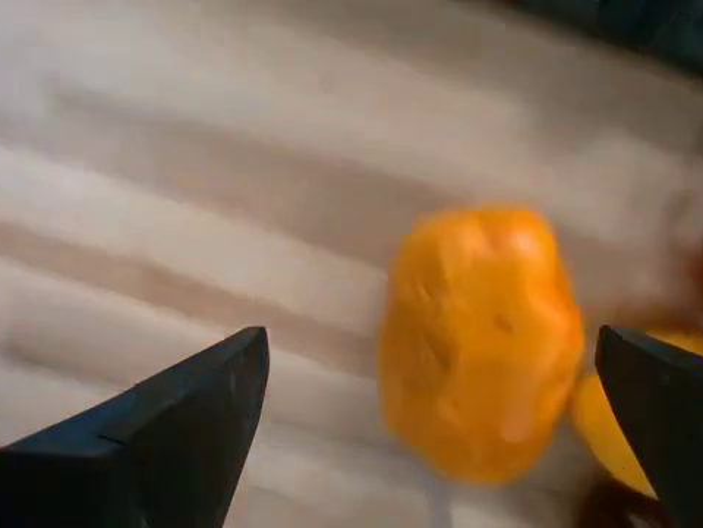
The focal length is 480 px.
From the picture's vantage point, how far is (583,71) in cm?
16.3

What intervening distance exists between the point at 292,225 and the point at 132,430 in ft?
0.42

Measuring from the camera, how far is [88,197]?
0.20m

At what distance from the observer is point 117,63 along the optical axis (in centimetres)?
18.5

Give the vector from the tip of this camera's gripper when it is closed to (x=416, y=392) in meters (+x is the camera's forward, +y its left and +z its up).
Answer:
(0.040, 0.001, -0.021)

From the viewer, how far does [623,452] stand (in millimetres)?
146

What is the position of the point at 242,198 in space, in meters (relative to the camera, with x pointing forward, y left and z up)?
(0.188, 0.041, 0.025)

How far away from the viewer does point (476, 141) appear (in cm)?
17.3

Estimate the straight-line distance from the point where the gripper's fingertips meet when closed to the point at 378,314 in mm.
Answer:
83

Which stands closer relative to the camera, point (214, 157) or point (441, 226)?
point (441, 226)

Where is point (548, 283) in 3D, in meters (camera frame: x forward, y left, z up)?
(0.133, -0.057, -0.006)

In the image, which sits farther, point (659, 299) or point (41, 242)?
point (41, 242)

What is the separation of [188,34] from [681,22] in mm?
168

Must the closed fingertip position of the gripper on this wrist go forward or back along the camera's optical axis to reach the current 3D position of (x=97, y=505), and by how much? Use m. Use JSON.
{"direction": "back", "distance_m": 0.050}

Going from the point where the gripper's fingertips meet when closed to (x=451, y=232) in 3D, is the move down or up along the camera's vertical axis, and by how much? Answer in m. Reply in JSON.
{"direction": "up", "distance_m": 0.028}

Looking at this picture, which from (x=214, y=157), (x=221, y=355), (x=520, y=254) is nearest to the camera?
(x=221, y=355)

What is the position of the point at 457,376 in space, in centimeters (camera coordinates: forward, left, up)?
(13.6, -3.1, -3.3)

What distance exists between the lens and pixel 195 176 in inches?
7.44

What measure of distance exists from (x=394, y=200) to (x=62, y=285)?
14.0 cm

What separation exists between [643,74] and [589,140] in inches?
1.14

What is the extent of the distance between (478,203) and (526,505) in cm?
13.0

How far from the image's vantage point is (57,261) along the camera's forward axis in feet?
0.67

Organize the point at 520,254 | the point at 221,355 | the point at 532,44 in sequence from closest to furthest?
1. the point at 221,355
2. the point at 520,254
3. the point at 532,44

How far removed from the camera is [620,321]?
0.582 feet

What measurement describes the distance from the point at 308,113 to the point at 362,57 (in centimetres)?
2.8

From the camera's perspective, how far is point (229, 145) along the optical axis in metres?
0.18

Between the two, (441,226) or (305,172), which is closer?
(441,226)
